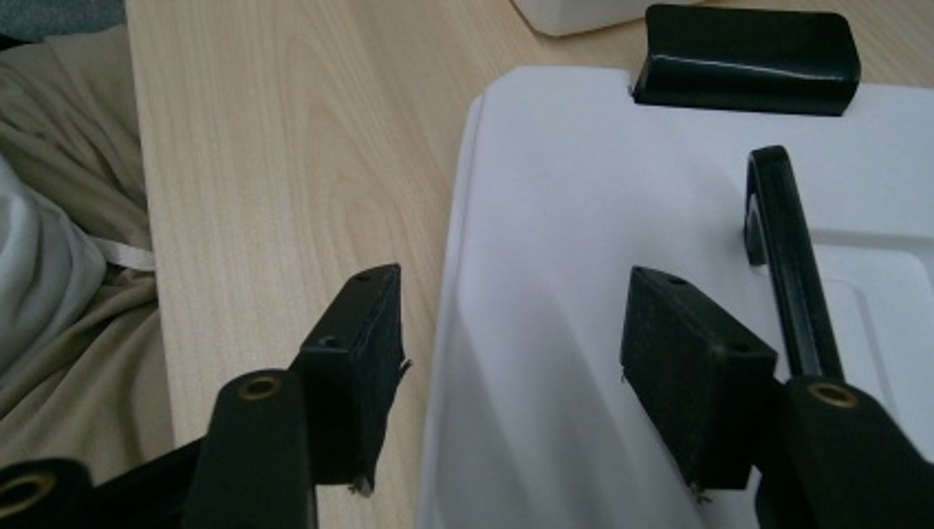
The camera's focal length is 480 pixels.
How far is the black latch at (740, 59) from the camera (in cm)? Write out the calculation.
Real size ~ 6.6 cm
Edges: (648, 54), (859, 66)
Size in pixels = sqrt((859 - 648)**2 + (66 - 54)**2) = 211 px
Depth = focal length * real size / size in pixels = 480 * 6.6 / 211 = 15.0 cm
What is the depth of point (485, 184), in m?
0.15
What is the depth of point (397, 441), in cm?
14.2
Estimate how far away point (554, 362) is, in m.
0.12
